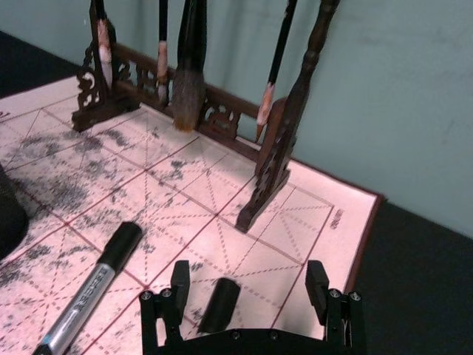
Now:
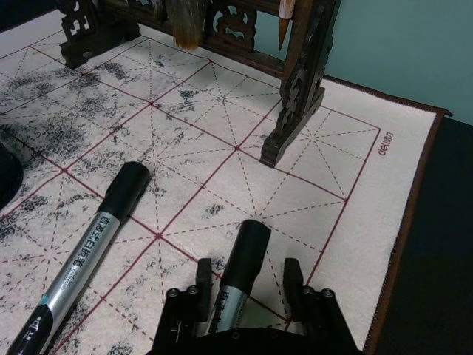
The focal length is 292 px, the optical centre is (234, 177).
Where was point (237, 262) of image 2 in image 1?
[212, 314]
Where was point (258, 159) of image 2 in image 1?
[233, 225]
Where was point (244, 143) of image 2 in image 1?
[223, 211]
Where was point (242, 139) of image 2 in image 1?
[221, 207]
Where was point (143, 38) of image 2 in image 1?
[141, 110]
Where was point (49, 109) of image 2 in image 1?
[57, 168]
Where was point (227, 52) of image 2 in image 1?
[215, 137]
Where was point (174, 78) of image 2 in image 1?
[167, 149]
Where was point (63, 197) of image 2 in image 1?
[65, 248]
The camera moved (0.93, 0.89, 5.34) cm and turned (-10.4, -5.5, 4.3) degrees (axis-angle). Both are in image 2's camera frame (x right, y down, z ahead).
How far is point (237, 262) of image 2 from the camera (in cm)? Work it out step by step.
Same point in image 1: (212, 314)
Lens distortion: small
Without the rotation = (212, 314) rotated by (10.4, 5.5, -4.3) degrees = (248, 254)
Shift in x = 248 − 237 = 11 px
Pixels from centre = 248 − 234 = 14 px
Depth = (focal length × move right − pixels from centre × move ahead) / shift = (292 × 0.93 − 14 × 5.34) / 11 = (271.56 − 74.76) / 11 = 196.8 / 11 = 17.9 cm
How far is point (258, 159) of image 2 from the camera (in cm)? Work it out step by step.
Same point in image 1: (233, 225)
Lens distortion: small
Without the rotation = (233, 225) rotated by (10.4, 5.5, -4.3) degrees = (263, 171)
Shift in y = 171 − 159 = 12 px
Pixels from centre = 171 − 177 = -6 px
Depth = (focal length × move down − pixels from centre × move ahead) / shift = (292 × 0.89 − (-6) × 5.34) / 12 = (259.88 − (-32.04)) / 12 = 291.92 / 12 = 24.3 cm
